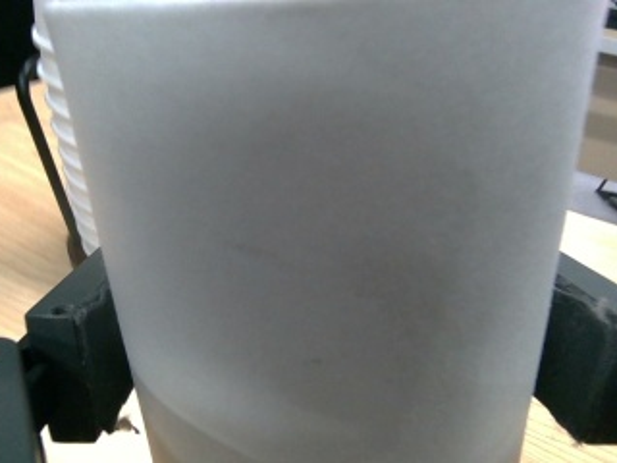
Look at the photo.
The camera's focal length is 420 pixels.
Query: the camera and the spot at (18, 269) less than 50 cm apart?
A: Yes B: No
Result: A
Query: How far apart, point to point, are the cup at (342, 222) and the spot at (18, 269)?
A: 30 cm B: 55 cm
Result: A
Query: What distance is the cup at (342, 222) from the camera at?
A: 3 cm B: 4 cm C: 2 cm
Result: B
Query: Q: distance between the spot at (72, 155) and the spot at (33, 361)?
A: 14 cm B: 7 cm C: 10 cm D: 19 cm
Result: D
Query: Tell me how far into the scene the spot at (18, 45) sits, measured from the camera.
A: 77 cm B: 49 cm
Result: A
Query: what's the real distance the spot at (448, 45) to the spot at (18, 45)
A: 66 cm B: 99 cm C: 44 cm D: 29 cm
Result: B
